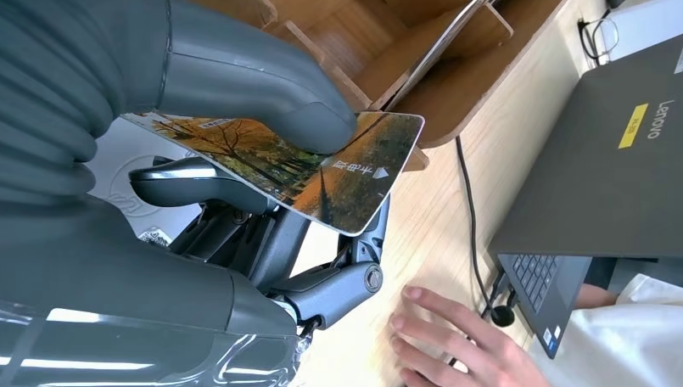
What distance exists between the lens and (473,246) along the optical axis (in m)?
0.417

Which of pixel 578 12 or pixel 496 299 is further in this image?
pixel 578 12

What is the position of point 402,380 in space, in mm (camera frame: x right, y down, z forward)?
(56, 173, 330)

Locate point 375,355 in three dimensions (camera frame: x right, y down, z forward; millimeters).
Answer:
(31, 148, 330)

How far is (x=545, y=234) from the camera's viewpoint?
0.384 meters

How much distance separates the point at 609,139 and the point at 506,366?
29.7cm

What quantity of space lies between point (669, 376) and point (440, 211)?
24.44 inches

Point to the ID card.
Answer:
(327, 173)

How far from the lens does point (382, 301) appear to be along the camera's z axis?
0.333 metres

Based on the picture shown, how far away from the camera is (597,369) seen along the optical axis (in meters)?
0.718

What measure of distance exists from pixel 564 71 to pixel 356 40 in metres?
0.466

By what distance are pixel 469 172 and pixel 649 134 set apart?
0.617 feet

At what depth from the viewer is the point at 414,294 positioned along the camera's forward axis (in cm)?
33.4

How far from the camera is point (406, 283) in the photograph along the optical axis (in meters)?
0.353

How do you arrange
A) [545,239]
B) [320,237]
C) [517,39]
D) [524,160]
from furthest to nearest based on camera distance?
[524,160] > [545,239] > [320,237] > [517,39]

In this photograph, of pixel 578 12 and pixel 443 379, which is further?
pixel 578 12

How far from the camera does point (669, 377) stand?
62.7 centimetres

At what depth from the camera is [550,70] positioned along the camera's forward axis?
0.520 m
